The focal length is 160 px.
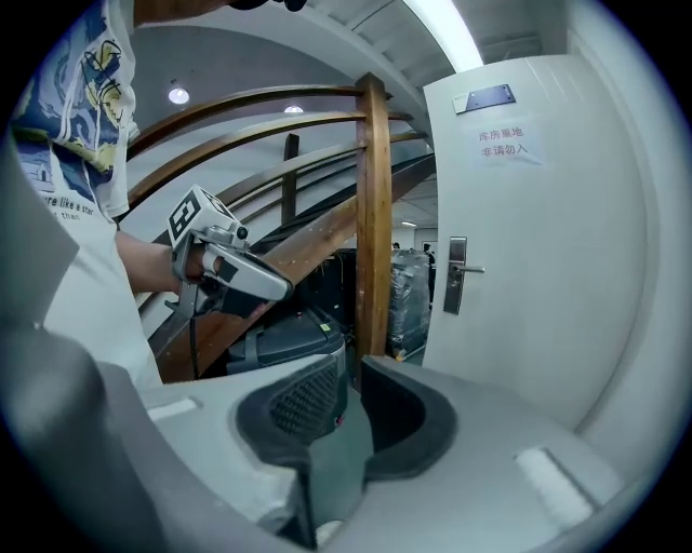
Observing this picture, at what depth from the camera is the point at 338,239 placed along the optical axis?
0.840 metres

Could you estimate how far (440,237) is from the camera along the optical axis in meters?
0.652

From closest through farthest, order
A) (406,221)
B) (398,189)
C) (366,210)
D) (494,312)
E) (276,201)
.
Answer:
(494,312), (366,210), (398,189), (276,201), (406,221)

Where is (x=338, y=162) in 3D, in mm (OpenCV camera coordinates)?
(-120, -1650, 2101)

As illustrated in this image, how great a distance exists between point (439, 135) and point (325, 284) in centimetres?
122.9

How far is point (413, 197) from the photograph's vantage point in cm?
315.7

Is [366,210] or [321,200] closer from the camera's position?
[366,210]

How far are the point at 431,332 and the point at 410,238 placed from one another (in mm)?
3087

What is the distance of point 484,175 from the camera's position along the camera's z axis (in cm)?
46.4

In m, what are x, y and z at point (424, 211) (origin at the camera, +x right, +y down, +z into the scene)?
(1.614, -1.351, 3.103)

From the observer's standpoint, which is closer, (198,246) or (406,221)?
(198,246)

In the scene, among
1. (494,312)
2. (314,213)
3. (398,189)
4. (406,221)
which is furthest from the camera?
(406,221)

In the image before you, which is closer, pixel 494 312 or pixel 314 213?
pixel 494 312

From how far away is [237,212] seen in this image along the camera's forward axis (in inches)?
58.73

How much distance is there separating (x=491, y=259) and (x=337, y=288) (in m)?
1.118

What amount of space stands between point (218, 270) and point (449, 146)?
910 millimetres

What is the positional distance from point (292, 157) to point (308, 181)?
1.318ft

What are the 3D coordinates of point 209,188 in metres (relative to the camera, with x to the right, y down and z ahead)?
(-1.511, -0.956, 1.345)

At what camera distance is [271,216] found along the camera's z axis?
68.28 inches

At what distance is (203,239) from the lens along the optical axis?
14.5 centimetres

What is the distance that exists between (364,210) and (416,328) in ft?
4.212

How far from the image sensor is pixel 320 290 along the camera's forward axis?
1322 mm

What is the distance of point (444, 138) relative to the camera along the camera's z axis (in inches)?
21.47
